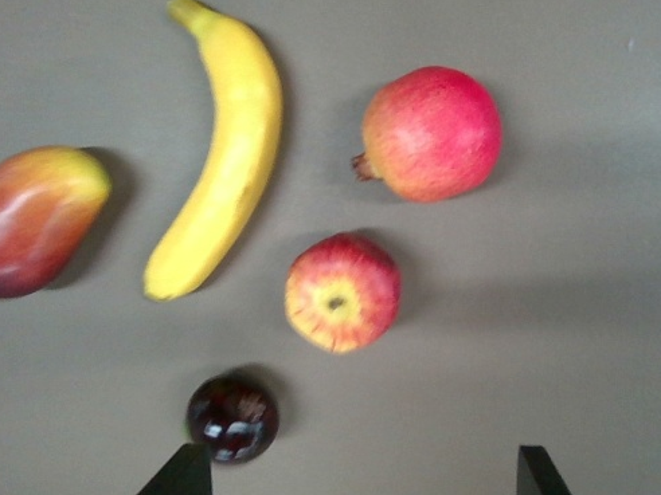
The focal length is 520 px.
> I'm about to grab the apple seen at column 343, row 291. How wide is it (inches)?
2.7 in
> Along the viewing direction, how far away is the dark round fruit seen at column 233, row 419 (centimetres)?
33.2 cm
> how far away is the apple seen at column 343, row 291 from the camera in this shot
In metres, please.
0.295 m
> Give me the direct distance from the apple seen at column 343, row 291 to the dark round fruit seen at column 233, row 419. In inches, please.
4.6 in
